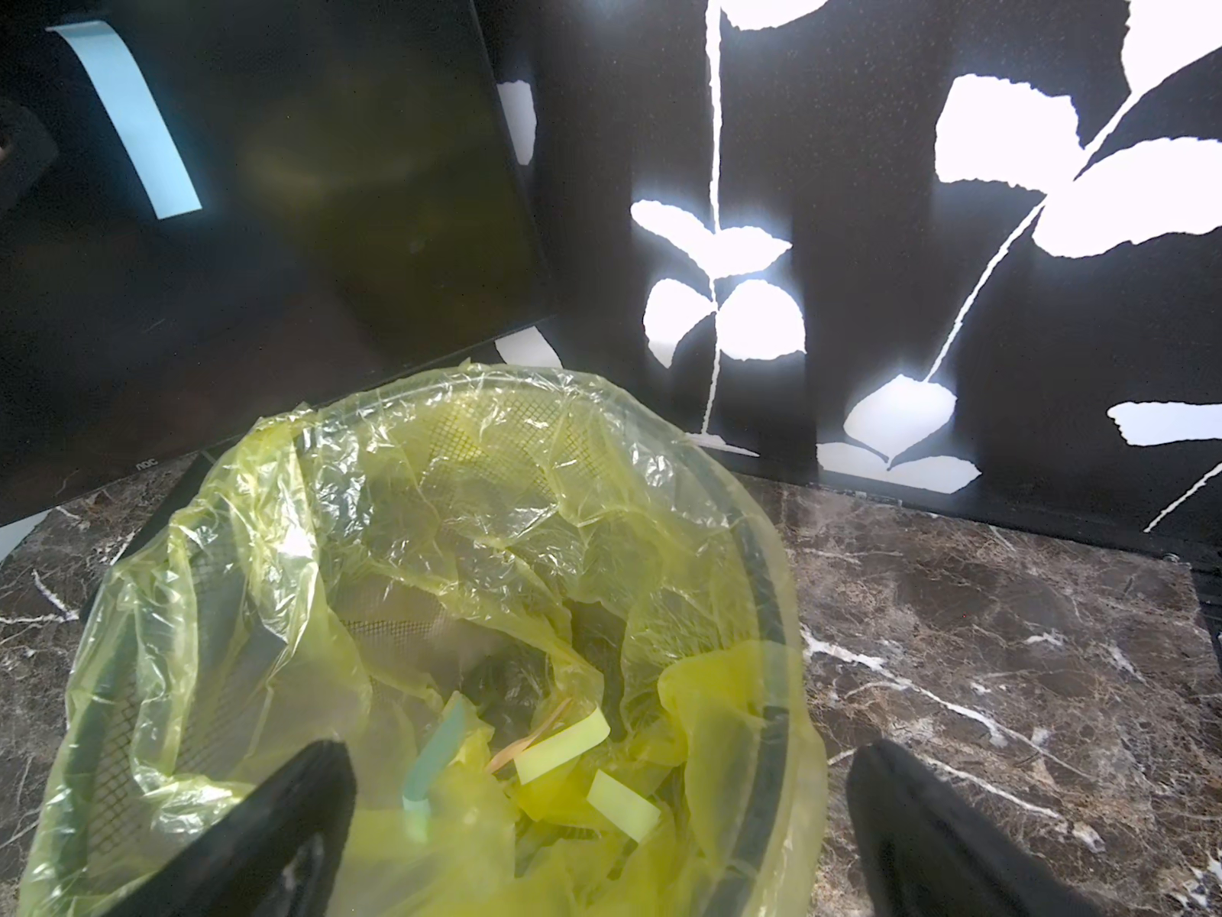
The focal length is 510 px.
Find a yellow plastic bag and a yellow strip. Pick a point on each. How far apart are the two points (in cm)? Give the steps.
Yellow plastic bag: at (471, 533), depth ≈ 30.7 cm
Yellow strip: at (588, 733), depth ≈ 35.2 cm
Gap across the image ≈ 15.0 cm
Depth gap = 35.2 - 30.7 = 4.5 cm
Total distance = √(gap across the image² + depth gap²) = √(15.0² + 4.5²) = 15.7 cm
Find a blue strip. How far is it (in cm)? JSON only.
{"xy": [120, 84], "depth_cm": 22.0}
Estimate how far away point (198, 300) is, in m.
0.289
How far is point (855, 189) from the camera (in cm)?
33.3
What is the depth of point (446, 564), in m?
0.298
